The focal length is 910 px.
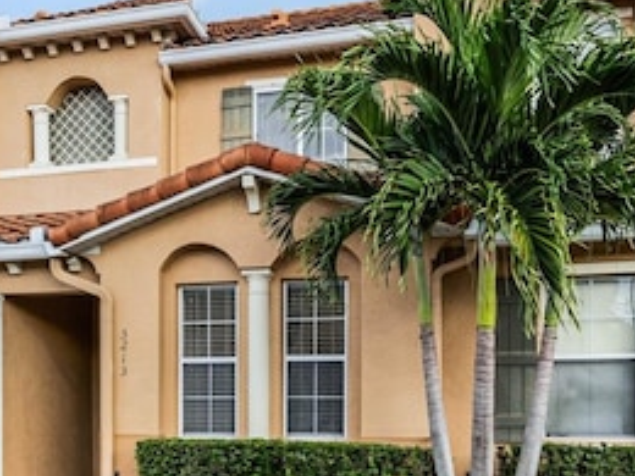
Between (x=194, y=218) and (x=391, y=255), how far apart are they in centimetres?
270

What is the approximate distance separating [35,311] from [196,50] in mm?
4092

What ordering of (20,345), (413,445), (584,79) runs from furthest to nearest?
(20,345)
(413,445)
(584,79)

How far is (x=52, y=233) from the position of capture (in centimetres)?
1000

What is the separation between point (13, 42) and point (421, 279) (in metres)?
7.55

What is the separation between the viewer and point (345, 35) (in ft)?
38.9

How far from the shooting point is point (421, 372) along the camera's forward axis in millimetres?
9292

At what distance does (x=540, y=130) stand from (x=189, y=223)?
13.3 ft

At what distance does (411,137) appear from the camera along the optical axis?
7709 millimetres

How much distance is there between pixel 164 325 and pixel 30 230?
197 centimetres

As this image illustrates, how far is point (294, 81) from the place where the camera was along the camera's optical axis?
298 inches

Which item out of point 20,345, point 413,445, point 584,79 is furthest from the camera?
point 20,345

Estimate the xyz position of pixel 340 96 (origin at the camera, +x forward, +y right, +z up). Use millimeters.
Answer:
(7309, 166, 1113)

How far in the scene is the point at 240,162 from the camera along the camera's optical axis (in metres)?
9.42

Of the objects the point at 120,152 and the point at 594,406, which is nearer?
the point at 594,406

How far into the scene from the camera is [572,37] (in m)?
7.25

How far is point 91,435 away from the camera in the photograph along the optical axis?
12.9 m

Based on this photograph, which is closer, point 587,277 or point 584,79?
point 584,79

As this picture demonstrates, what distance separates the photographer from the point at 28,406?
1114 cm

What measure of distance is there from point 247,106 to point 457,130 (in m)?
5.53

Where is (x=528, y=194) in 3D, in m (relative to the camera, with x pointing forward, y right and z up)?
(7.18, 1.58, 0.33)

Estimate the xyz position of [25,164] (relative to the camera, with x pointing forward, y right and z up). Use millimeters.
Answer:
(12745, -4188, 1055)

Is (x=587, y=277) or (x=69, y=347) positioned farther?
(x=69, y=347)
